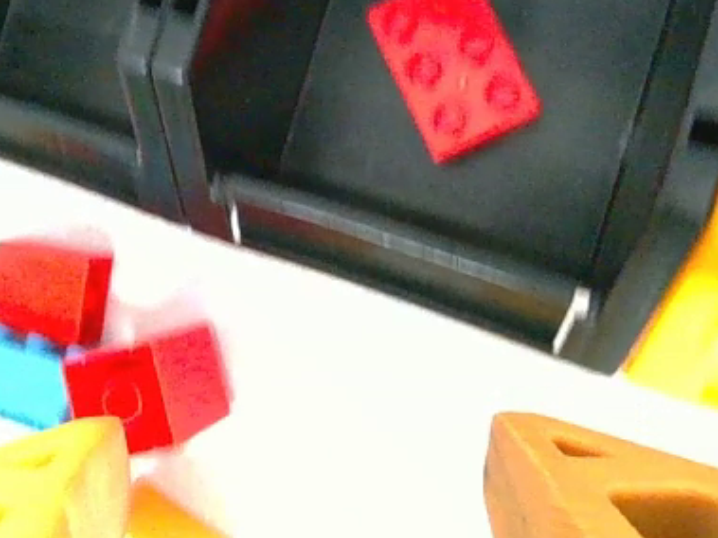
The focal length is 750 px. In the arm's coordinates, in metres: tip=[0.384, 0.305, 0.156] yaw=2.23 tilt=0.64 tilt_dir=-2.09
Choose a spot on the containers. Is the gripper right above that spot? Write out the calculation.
Containers: at (179, 40)
Going straight down, the gripper lands at: (431, 346)
Offset right in the picture ≈ -0.044 m
Offset up in the picture ≈ 0.075 m
Picture right, in the arm's axes = (cos(yaw), sin(yaw)) = (cos(2.23), sin(2.23)) = (-0.612, 0.790)
Picture up, in the arm's axes = (-sin(yaw), cos(yaw)) = (-0.790, -0.612)
Move = offset right × picture right + offset up × picture up = -0.044 × (-0.612, 0.790) + 0.075 × (-0.790, -0.612) = (-0.032, -0.081) m
Goal = tip + move = (0.384, 0.305) + (-0.032, -0.081) = (0.352, 0.224) m
Distance to move = √((-0.032)² + (-0.081)²) = 0.087 m
Lined up (within 0.02 m)? 0.087 ≥ 0.02, so no
